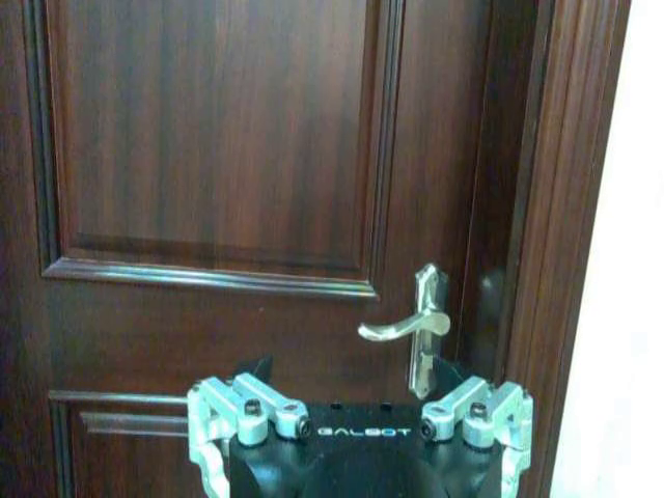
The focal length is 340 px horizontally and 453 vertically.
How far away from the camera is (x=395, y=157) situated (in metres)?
0.429

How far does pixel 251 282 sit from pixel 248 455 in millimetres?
336

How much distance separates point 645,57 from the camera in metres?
0.339

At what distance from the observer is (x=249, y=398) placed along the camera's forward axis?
0.435ft

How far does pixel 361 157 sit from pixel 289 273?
0.479 feet

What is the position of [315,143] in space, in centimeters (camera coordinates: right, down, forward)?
(-2.5, -10.2, 42.2)

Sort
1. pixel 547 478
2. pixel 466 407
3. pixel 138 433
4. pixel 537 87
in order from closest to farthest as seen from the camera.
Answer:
pixel 466 407, pixel 537 87, pixel 547 478, pixel 138 433

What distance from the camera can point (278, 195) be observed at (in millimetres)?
429

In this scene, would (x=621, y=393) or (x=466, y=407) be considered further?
(x=621, y=393)

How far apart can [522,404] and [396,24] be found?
373mm

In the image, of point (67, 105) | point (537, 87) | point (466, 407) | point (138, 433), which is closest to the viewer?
point (466, 407)

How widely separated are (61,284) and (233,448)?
0.443 meters

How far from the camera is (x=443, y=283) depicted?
44.3 cm

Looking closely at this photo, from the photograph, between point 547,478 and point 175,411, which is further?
point 175,411

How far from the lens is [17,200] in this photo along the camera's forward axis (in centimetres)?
41.3

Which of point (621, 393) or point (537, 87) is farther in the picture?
point (621, 393)

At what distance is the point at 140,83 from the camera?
405mm

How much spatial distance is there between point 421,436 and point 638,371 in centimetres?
41.9

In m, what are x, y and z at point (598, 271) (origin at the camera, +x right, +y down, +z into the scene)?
(0.289, 0.016, 0.366)

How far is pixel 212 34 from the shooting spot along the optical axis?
1.319 feet

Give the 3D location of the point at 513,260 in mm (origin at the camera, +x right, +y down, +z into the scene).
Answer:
(189, 7, 356)

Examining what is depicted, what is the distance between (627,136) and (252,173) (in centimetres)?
41.7

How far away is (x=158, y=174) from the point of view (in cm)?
42.0
